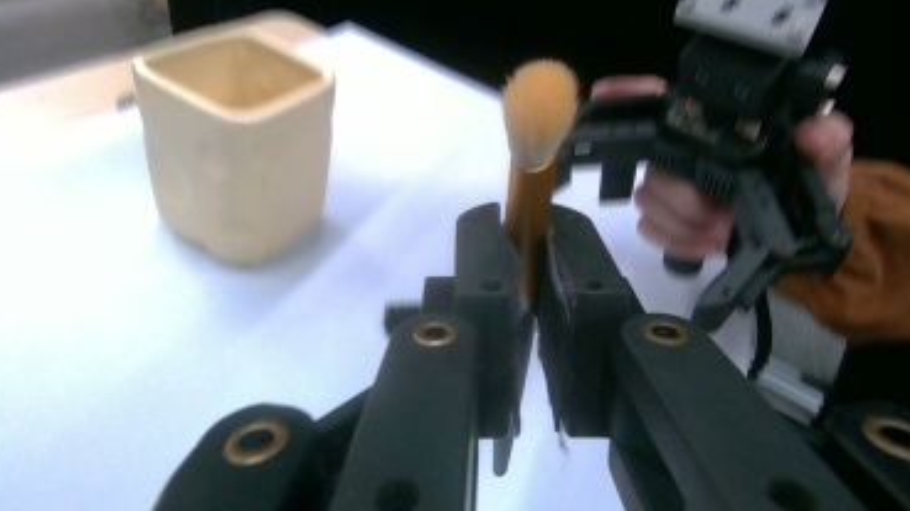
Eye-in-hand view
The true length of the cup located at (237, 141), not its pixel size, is 13.9 cm.
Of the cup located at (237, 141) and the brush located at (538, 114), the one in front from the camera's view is the brush.
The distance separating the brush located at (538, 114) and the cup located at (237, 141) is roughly 22.8 cm.
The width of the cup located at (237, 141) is 9.9 cm.
